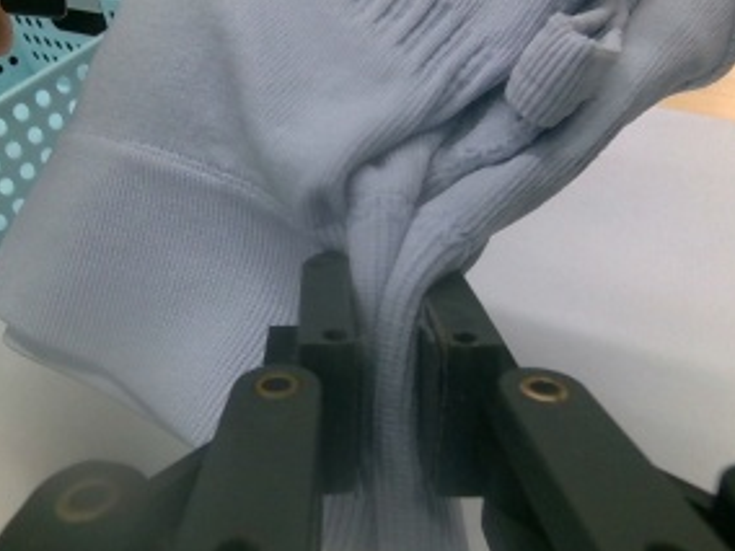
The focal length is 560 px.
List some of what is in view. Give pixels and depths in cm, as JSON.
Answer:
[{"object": "ribbed hem", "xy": [138, 213], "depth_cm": 12.1}]

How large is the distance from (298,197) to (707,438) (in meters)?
0.192

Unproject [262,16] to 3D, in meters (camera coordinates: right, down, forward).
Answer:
(-0.021, -0.053, 0.112)

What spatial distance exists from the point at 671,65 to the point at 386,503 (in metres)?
0.080

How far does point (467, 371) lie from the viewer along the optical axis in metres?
0.079

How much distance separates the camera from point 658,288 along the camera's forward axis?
0.261 metres

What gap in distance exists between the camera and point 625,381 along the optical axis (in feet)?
0.765

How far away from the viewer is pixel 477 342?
7.8 cm

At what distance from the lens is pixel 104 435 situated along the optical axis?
23.9 centimetres

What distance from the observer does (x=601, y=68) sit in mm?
87

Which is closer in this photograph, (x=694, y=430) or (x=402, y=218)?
(x=402, y=218)

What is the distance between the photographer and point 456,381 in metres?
0.079

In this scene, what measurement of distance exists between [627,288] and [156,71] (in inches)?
8.78

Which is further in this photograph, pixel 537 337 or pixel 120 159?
pixel 537 337

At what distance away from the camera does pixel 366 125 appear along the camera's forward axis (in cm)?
9.6

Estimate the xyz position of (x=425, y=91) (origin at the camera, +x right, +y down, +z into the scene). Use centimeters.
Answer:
(1.0, -3.1, 9.5)

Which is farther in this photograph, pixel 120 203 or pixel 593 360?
pixel 593 360

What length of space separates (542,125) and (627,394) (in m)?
0.172
